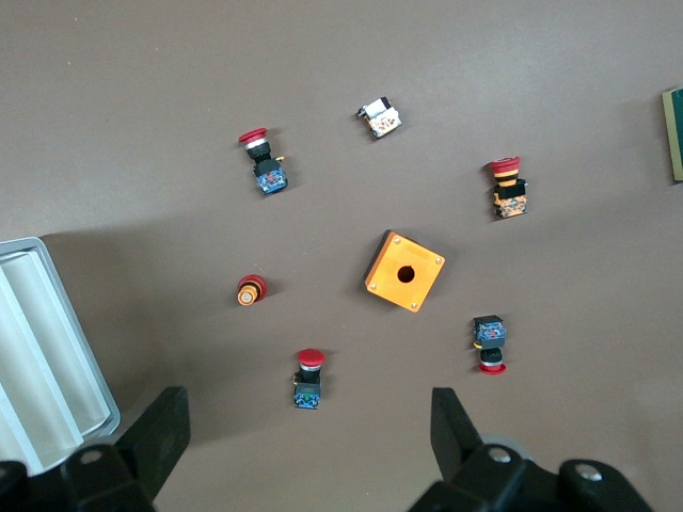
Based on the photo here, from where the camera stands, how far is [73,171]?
0.530m

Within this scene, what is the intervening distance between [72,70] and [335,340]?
1.587ft

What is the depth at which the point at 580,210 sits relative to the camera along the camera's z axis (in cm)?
57.1

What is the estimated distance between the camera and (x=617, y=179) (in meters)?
0.565

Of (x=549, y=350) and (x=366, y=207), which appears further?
(x=549, y=350)

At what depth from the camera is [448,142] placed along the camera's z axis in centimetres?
54.4

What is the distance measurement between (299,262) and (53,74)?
38.3cm

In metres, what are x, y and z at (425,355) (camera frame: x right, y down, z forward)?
(0.117, 0.138, 0.601)

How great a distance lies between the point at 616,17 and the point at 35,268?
0.810 meters

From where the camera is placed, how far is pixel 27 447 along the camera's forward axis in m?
0.445

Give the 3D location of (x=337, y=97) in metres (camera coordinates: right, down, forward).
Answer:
(-0.009, -0.208, 0.527)

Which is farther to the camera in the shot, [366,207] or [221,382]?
[221,382]

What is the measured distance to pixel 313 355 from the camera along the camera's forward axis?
57.6 centimetres

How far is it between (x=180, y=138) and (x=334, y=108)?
0.201 meters

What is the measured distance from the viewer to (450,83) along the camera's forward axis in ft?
1.740

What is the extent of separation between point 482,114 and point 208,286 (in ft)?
1.420

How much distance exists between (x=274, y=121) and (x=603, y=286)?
0.516 metres

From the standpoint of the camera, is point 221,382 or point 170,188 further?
point 221,382

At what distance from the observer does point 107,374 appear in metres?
0.585

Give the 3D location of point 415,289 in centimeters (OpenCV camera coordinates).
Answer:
(8.8, 3.6, 51.5)

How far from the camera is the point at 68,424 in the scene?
504mm
